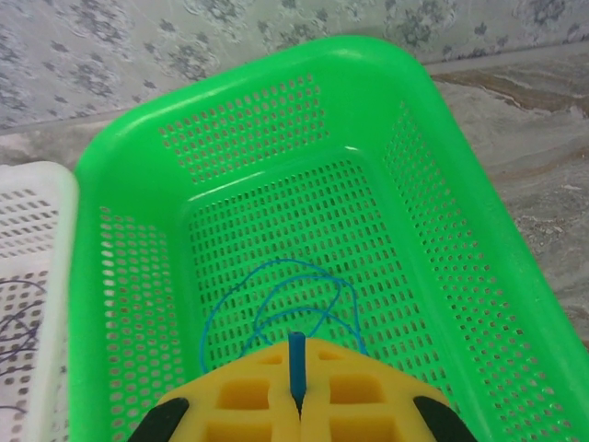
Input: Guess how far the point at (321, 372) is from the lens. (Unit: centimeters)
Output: 7.2 centimeters
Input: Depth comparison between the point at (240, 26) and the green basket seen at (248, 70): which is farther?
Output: The point at (240, 26)
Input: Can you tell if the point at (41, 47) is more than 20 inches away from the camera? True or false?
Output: False
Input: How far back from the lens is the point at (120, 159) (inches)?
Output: 11.0 inches
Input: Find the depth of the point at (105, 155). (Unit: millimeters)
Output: 273 millimeters
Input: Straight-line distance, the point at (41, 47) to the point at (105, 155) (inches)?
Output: 7.0 inches
